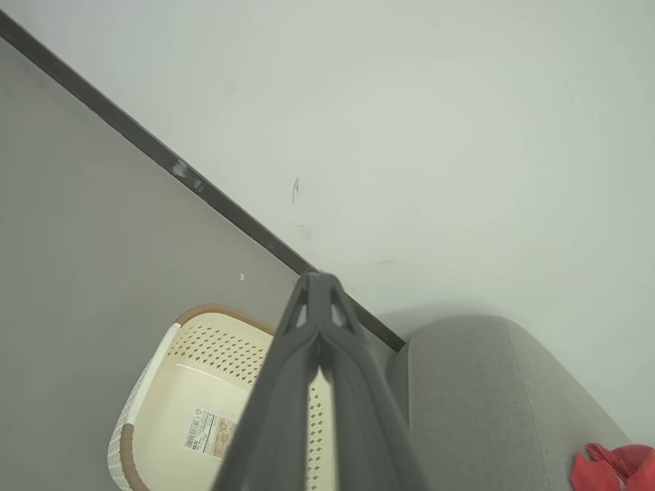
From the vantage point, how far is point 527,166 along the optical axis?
1.806 feet

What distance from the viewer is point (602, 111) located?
0.475 m

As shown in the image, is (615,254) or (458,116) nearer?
(458,116)

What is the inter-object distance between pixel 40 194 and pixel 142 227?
0.501 feet

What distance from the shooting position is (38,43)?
57.7cm

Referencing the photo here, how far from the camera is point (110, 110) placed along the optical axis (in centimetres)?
63.3

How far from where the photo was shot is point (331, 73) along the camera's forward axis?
0.526 m

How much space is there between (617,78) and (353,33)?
0.376 metres

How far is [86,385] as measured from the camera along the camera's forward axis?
1.367 ft

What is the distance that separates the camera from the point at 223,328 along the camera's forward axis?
0.462 meters

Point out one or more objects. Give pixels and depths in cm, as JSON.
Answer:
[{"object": "basket", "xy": [196, 382], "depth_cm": 50.4}]

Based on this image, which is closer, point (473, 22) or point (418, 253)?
point (473, 22)

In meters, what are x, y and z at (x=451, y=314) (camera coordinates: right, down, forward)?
(0.291, 0.164, 0.794)

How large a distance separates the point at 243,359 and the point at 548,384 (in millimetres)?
515

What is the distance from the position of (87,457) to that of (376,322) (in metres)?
0.634

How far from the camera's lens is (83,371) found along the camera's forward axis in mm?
422

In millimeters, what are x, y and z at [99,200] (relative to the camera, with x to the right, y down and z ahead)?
(-387, -77, 554)

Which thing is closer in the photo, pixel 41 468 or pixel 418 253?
pixel 41 468
